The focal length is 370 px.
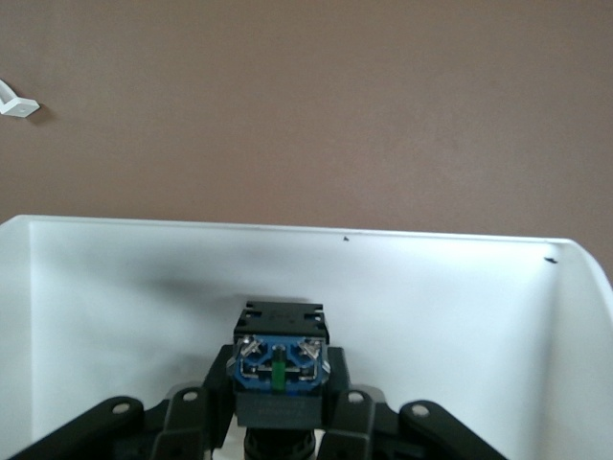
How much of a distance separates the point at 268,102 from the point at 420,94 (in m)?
0.150

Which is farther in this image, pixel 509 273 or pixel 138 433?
pixel 509 273

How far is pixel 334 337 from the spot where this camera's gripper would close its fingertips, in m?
0.031

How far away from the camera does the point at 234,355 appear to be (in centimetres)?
13.3

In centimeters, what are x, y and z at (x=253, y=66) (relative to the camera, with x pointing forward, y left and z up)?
(37.2, 5.6, 16.6)

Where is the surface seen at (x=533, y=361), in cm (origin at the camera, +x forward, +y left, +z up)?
(17.4, -10.6, -6.2)

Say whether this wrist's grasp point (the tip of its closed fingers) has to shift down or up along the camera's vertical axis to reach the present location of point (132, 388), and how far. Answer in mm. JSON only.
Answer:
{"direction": "down", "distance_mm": 21}

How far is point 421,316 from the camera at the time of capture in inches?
7.04

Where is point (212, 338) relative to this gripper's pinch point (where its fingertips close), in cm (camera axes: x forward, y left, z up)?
(2.2, 3.8, 0.6)

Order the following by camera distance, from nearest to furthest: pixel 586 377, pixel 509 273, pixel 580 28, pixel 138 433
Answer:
pixel 138 433 < pixel 586 377 < pixel 509 273 < pixel 580 28

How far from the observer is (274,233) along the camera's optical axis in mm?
176

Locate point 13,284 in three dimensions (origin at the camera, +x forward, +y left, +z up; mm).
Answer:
(173, 139, -25)

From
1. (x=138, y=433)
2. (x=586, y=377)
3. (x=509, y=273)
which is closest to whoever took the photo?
(x=138, y=433)

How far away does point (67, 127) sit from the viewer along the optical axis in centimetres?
39.3

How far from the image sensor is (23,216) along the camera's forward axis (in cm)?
17.4

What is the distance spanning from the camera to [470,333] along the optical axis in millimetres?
178

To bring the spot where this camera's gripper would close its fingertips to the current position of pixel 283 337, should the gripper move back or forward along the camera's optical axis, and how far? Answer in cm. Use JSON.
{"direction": "back", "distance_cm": 3.3}

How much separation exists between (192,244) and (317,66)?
262 mm

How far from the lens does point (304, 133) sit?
0.374m

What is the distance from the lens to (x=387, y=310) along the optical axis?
180 mm

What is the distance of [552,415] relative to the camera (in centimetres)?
16.7

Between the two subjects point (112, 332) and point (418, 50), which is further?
point (418, 50)

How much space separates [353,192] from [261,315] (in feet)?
0.810

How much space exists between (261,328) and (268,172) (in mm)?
263

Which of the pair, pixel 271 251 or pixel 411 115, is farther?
pixel 411 115

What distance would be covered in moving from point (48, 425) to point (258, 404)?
0.134m
